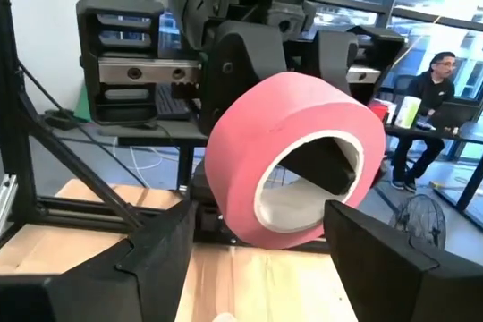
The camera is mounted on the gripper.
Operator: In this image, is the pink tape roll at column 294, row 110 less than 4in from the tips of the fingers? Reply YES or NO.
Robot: YES.
